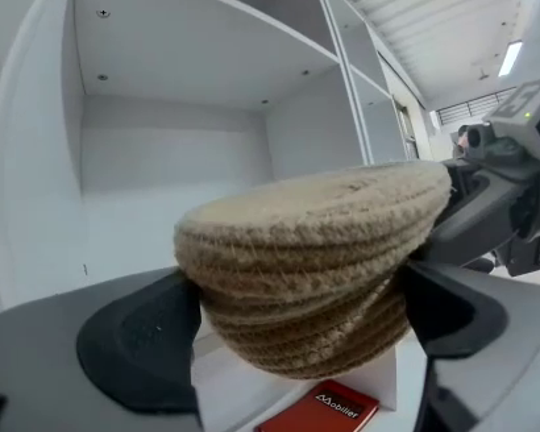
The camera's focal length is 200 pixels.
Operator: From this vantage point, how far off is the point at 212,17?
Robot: approximately 16.0 centimeters
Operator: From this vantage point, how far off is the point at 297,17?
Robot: approximately 31.0 centimeters
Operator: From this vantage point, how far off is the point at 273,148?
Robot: approximately 46.8 centimeters
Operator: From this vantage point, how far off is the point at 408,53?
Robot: approximately 166.2 centimeters
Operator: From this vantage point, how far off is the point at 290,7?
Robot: approximately 31.4 centimeters
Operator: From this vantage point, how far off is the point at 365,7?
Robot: approximately 104.8 centimeters
